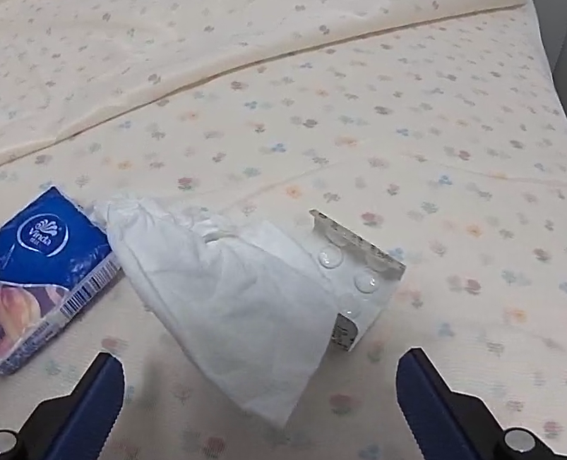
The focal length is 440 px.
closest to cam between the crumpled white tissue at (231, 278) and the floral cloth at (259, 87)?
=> The crumpled white tissue.
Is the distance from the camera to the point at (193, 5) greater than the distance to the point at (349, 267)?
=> Yep.
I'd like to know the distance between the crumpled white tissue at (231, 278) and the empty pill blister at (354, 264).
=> 5.8 cm.
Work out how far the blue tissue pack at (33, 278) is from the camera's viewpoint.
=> 15.0 cm.
